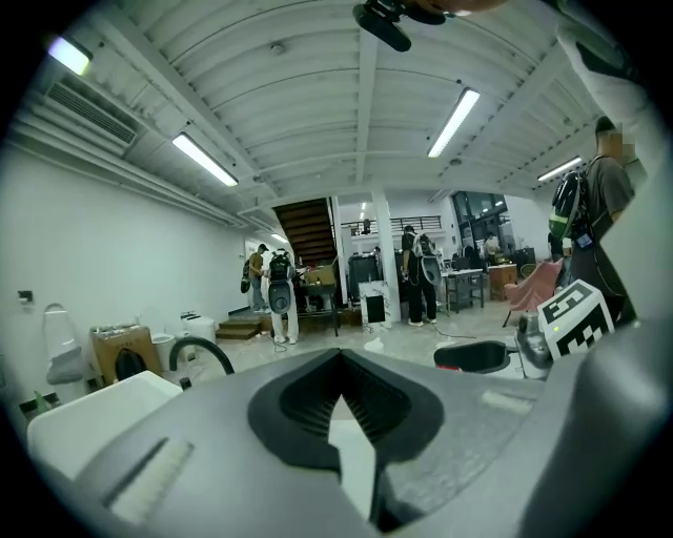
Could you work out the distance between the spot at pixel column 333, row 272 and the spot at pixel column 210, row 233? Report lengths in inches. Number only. 104.7
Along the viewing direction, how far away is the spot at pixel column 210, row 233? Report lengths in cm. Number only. 270.4
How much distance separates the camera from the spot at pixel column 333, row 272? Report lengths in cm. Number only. 286.9
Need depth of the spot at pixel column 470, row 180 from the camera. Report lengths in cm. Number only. 260.1
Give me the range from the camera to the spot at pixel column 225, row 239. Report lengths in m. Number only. 3.154
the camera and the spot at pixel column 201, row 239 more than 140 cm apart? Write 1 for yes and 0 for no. 1
